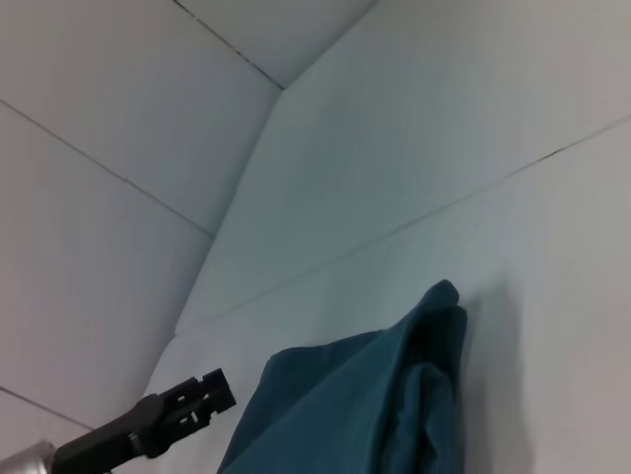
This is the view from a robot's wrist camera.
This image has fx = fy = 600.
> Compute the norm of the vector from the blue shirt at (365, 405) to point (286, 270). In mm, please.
377
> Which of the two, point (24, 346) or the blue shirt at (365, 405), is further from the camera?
point (24, 346)
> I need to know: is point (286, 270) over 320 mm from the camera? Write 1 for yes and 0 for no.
1
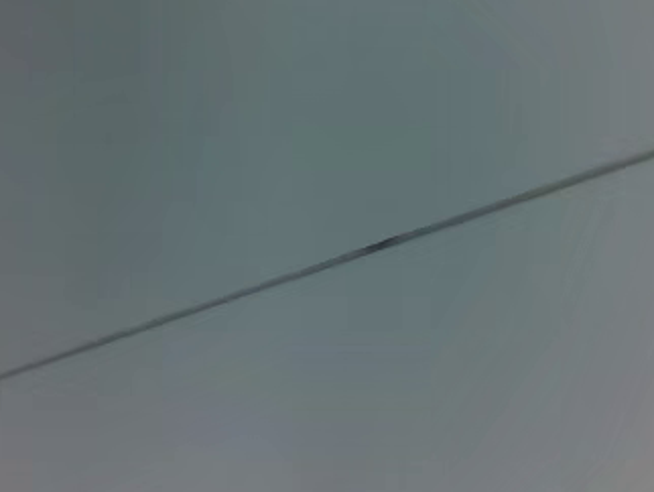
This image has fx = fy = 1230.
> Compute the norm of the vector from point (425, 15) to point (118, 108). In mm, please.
181
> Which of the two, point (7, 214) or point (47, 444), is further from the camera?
point (7, 214)
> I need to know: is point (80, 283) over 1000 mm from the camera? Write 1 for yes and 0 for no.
0
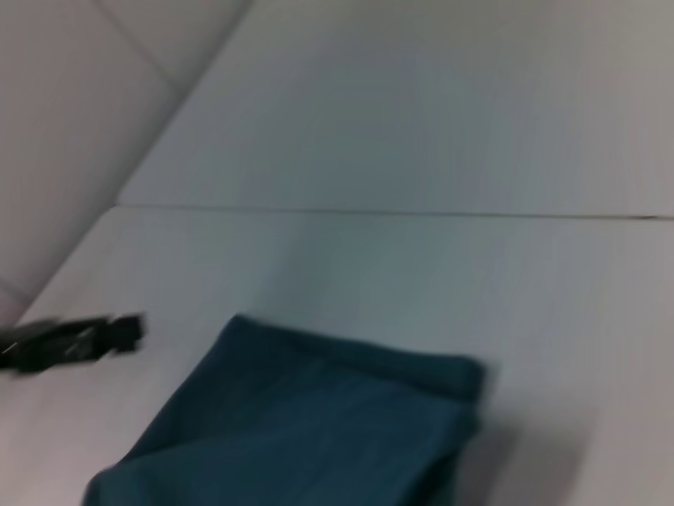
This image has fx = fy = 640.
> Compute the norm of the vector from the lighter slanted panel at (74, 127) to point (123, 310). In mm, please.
314
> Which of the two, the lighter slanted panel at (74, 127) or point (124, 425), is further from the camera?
lighter slanted panel at (74, 127)
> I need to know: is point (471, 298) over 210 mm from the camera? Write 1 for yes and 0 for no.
1
